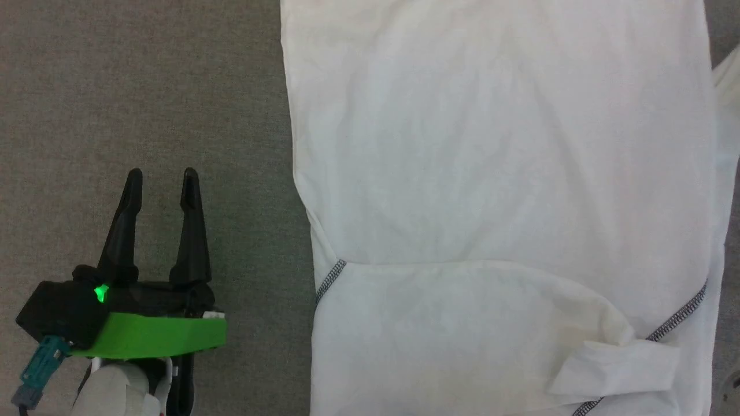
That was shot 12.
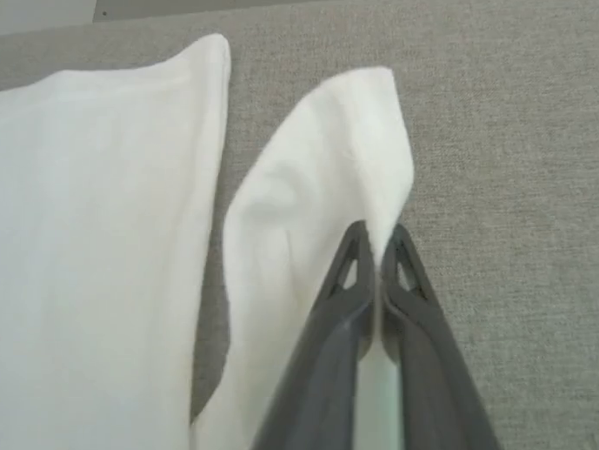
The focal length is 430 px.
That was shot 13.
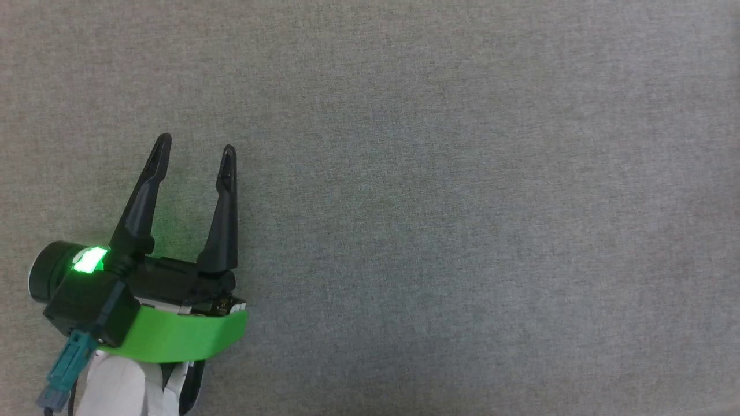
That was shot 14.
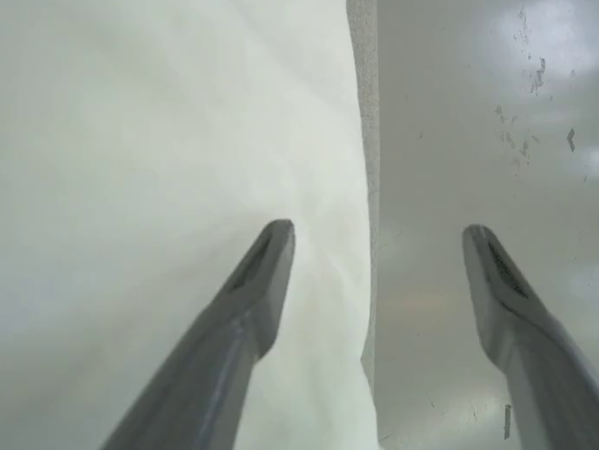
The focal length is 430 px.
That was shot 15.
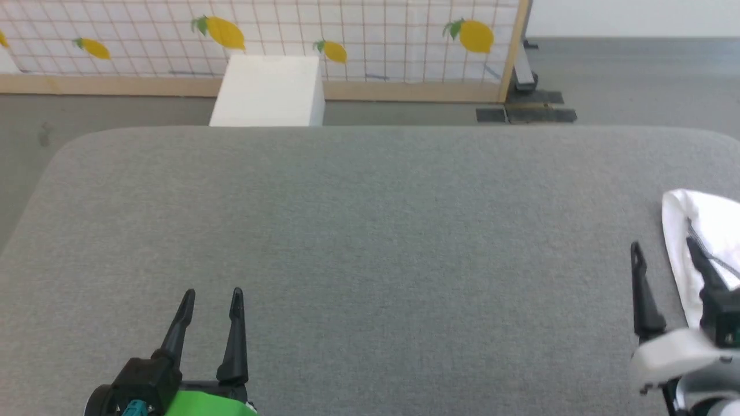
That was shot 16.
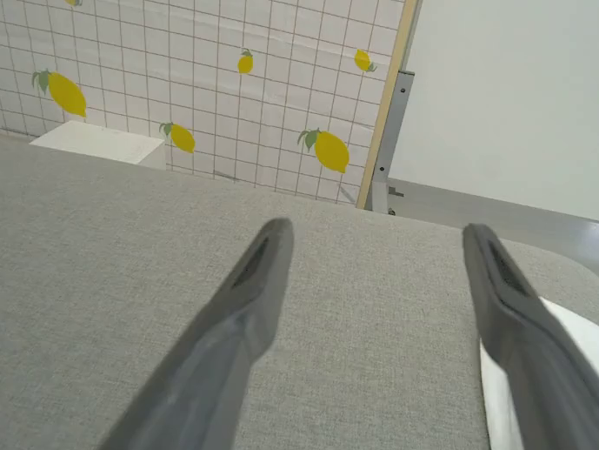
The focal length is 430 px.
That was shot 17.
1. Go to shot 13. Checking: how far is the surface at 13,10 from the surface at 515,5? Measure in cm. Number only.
60.9
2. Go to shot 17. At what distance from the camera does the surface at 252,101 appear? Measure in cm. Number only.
93.2
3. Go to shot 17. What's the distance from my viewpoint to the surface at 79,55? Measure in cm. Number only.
94.8
